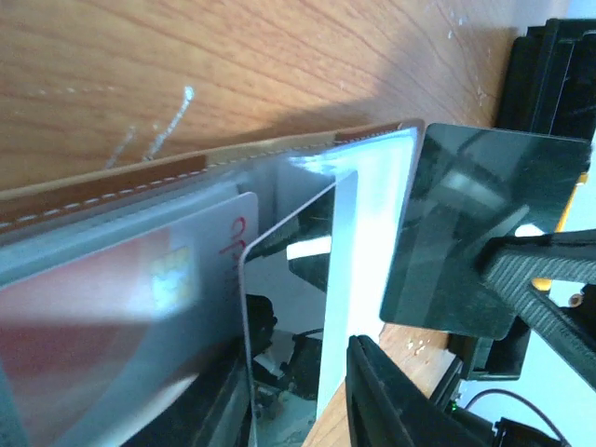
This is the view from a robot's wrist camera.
Estimate the distance from the camera to point (197, 163). Use metres. Number only.
Answer: 0.077
Ranking point (503, 207) and point (188, 136) by distance from the camera, which comes out farther?
Answer: point (503, 207)
Can you measure point (197, 163) to point (307, 217), in metres? Number only.
Answer: 0.030
